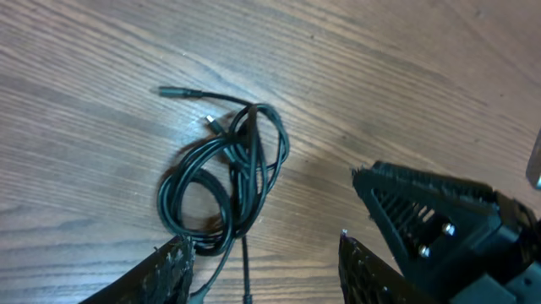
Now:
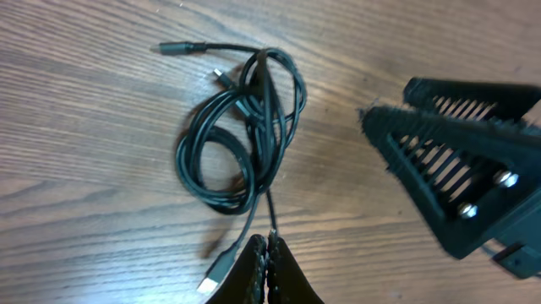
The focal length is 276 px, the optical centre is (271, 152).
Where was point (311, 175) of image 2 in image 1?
[286, 221]
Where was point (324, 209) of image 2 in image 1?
[295, 256]
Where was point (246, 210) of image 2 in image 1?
[221, 252]
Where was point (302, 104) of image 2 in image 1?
[284, 156]
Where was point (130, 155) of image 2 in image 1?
[113, 187]
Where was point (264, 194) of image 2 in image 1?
[240, 238]
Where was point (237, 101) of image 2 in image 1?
[224, 148]
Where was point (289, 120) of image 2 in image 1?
[271, 169]
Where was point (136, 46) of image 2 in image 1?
[136, 85]
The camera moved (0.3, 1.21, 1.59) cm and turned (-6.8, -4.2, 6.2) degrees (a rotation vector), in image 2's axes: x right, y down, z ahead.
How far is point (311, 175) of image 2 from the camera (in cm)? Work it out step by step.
Match in image 1: (286, 221)
Lens distortion: small
Without the rotation = (286, 221) rotated by (6.8, 4.2, -6.2) degrees = (311, 184)
Disparity in y = 184 - 175 = 9 px, too small to triangulate
Depth by eye: about 28.2 cm
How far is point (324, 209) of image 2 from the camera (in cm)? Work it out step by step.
Match in image 1: (295, 256)
Lens distortion: small
Without the rotation = (295, 256) rotated by (6.8, 4.2, -6.2) degrees = (323, 217)
Disparity in y = 217 - 209 = 8 px, too small to triangulate
Depth by eye: about 29.1 cm
